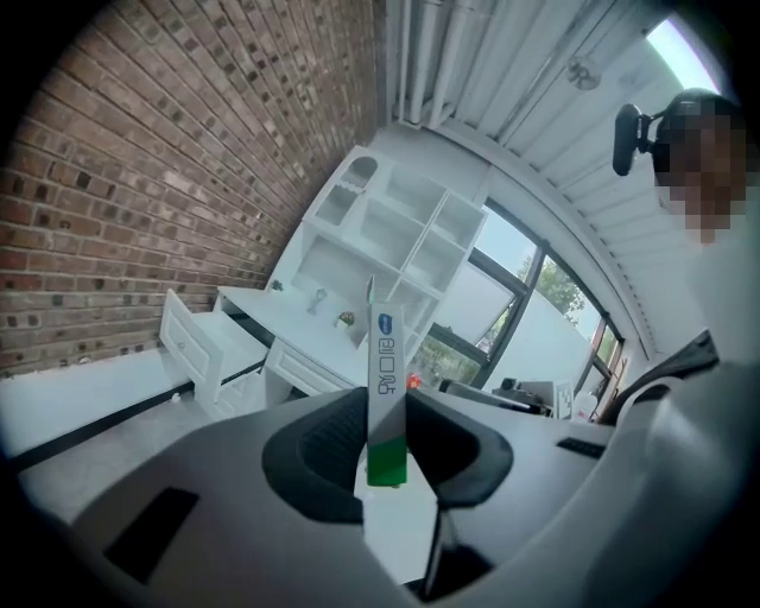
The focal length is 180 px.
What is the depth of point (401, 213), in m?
0.986
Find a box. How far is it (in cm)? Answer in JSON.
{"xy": [382, 386], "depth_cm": 9.5}
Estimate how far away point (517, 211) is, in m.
1.526
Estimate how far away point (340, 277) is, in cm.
127.8
